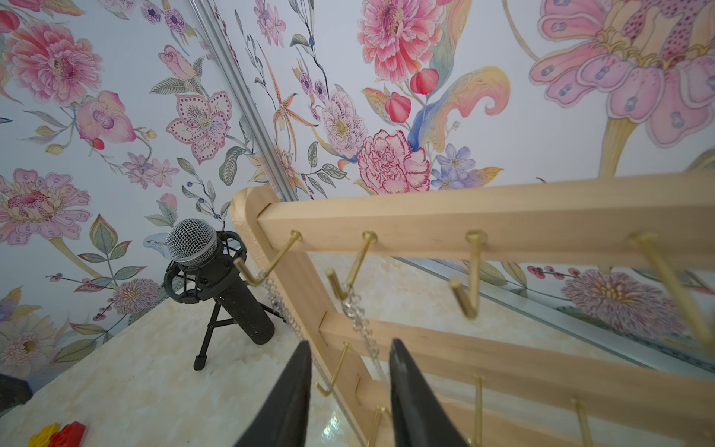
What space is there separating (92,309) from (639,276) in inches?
36.67

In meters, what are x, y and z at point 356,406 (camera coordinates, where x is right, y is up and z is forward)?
(0.007, -0.153, 0.214)

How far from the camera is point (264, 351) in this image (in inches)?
15.68

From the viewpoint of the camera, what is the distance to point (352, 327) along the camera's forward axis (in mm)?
166

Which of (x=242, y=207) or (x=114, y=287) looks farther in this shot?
(x=114, y=287)

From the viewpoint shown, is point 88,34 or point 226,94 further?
point 226,94

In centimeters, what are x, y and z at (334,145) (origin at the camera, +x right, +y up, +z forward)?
(-2.8, 12.8, 49.3)

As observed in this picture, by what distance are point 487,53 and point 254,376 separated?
1.558 ft

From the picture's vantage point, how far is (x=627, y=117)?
0.194 metres

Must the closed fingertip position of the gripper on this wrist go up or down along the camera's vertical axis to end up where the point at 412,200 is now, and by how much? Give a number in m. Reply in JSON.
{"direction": "up", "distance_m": 0.056}

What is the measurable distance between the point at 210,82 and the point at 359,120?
0.446 metres

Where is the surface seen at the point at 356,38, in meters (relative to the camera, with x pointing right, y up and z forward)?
(0.009, 0.219, 0.333)

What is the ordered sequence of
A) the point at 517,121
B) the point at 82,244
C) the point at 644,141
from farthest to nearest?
the point at 82,244 > the point at 517,121 > the point at 644,141

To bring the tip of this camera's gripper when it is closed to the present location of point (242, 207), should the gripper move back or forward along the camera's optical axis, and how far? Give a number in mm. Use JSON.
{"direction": "forward", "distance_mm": 29}

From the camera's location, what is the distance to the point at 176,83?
575 mm

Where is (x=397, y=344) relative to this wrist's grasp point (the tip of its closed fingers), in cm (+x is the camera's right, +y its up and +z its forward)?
(1.7, 0.7, -0.6)

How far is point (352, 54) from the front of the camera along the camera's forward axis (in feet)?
1.147

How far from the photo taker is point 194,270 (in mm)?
288

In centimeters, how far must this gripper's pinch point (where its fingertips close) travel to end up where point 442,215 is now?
6.0

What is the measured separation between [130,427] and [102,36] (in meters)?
0.649

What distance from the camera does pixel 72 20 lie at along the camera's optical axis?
1.511 ft

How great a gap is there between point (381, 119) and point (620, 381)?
0.337 metres

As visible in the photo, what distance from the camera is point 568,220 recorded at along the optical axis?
0.071 m

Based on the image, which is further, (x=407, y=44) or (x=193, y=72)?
(x=193, y=72)

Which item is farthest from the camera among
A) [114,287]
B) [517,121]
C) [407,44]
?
[114,287]

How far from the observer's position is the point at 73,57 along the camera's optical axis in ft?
1.542

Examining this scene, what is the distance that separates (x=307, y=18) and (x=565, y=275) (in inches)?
18.72
